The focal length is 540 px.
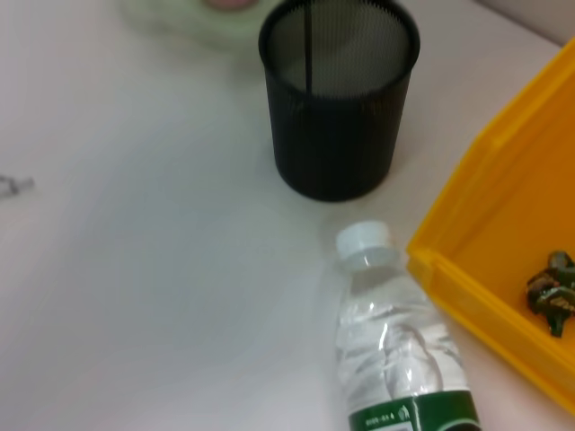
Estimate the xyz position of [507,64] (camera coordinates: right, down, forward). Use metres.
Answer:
(0.161, -0.115, 0.413)

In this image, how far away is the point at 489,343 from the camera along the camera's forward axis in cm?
28.1

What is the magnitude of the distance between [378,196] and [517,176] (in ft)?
0.286

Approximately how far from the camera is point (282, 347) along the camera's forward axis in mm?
313

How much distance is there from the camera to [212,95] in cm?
40.4

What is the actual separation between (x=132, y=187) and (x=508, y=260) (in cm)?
24.6

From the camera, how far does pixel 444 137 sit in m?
0.382

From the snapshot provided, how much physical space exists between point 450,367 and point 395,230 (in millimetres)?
112

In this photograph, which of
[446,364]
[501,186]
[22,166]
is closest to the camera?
[446,364]

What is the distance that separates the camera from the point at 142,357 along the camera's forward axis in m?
0.311

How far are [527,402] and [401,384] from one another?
94mm

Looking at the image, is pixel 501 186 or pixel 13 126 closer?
pixel 501 186

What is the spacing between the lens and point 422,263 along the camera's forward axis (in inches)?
10.74

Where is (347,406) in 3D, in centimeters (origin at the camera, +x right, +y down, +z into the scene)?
(2.9, 10.3, 29.6)

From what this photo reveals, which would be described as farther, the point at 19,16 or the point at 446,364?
the point at 19,16

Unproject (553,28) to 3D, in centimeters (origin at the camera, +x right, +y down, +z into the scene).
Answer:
(19.8, -14.4, 41.8)

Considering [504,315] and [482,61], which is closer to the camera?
[504,315]

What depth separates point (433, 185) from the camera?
1.193 ft

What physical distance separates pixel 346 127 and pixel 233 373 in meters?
0.151

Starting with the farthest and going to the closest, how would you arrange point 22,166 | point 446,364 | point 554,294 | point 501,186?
point 22,166 > point 501,186 > point 554,294 > point 446,364

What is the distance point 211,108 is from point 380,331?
0.214 metres

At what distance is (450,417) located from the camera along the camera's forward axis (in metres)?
0.238

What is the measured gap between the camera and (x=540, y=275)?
1.000ft
